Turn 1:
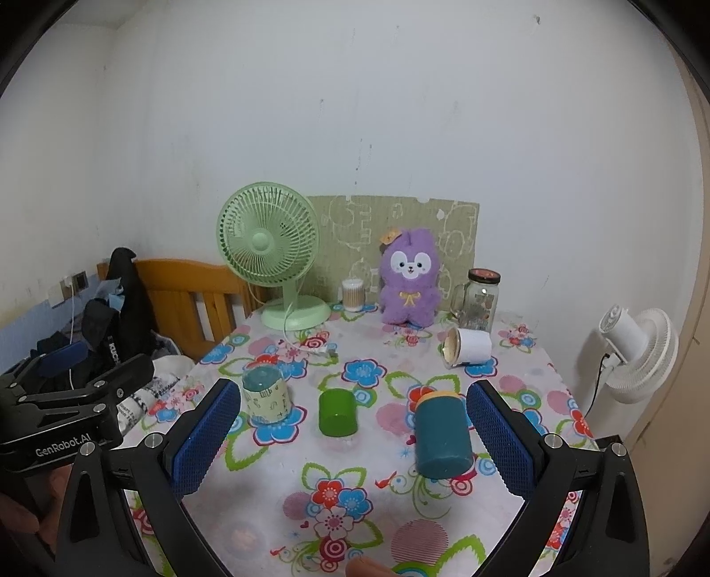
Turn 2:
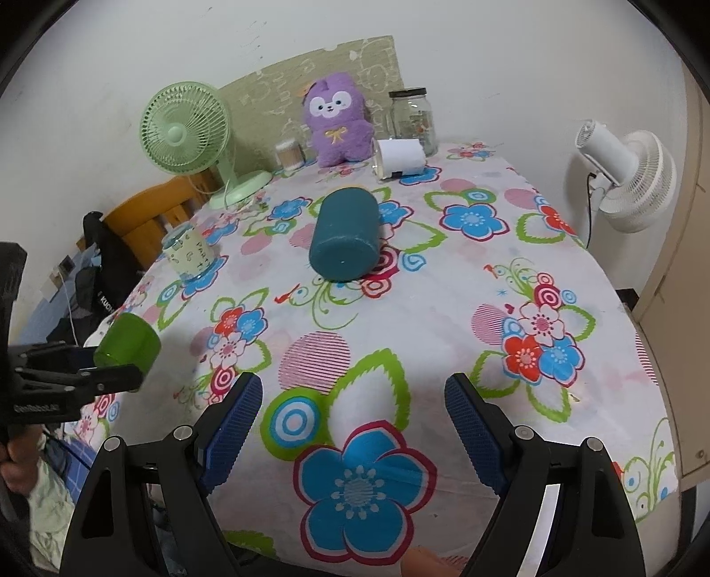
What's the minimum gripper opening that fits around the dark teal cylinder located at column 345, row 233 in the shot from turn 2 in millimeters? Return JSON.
{"value_mm": 61}
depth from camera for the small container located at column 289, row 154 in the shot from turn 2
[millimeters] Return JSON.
{"value_mm": 578}
